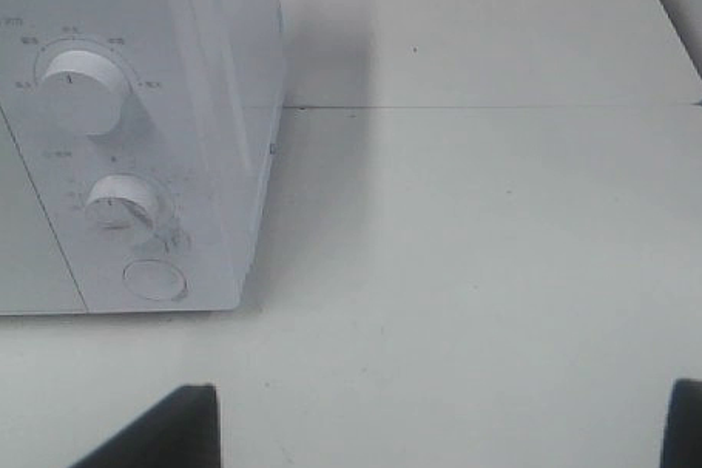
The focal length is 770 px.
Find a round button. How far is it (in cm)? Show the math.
Location: (84, 88)
Opposite edges: (66, 129), (102, 56)
Apparent size = √((102 − 66)² + (129 − 56)²) = 81 px
Real size ≈ 4.0 cm
Depth = focal length × real size / apparent size = 770 × 4.0 / 81 = 38.0 cm
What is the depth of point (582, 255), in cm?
55.7
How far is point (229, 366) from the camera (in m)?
0.477
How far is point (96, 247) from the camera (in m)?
0.445
